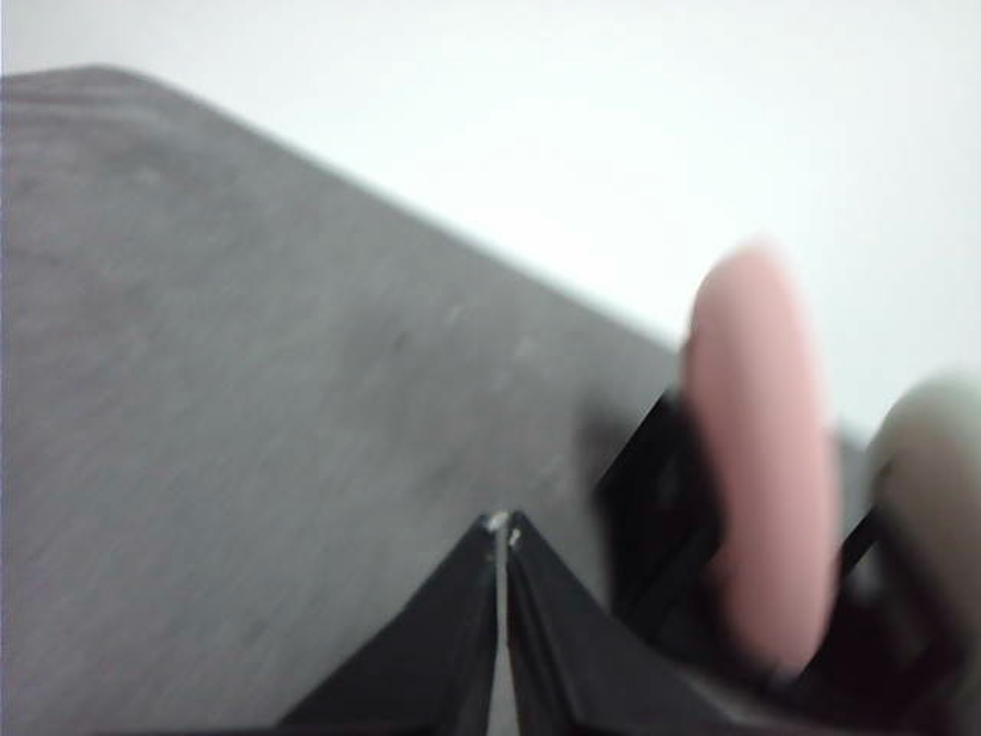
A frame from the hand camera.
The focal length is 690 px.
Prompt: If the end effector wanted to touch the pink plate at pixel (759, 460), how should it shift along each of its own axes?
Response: right 10.5 cm, down 6.6 cm and forward 15.2 cm

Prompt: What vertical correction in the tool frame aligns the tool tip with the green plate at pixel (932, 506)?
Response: down 12.0 cm

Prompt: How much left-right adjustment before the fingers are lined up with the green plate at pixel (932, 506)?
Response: right 21.8 cm

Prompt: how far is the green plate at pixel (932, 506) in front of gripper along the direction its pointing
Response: 20.5 cm

